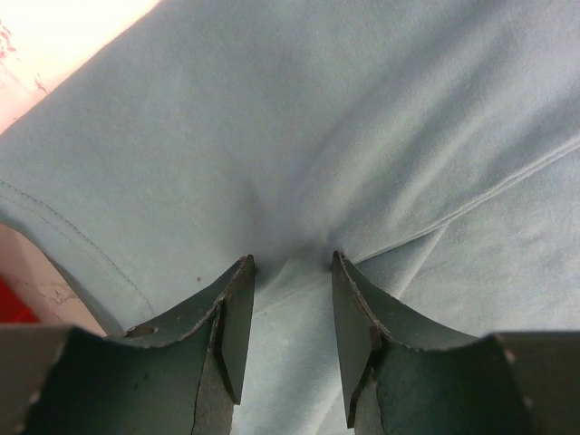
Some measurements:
Question: Depth to the point at <476, 257>, please. (in centimeters) Digits only.
Answer: 14.4

Question: In terms of depth, which comes first from the camera: the point at <432, 175> or the point at <285, 353>?
Answer: point at <432, 175>

Question: Is the distance from the camera to the point at <111, 135> greater than the distance to the point at <62, 229>?
Answer: No

Question: So how far is the point at <111, 135> from the point at <285, 353> in centimeters? Digits only.
Answer: 13.1

Question: Range to the point at <468, 76> in centimeters? Digits only.
Answer: 11.7

Question: Give the depth of the point at <174, 314> relative to the camera. (in centimeters) Digits only.
Answer: 8.7

Question: How far is it from the point at <62, 229> over to the point at <174, 314> in centimeters? Digits only.
Answer: 12.1

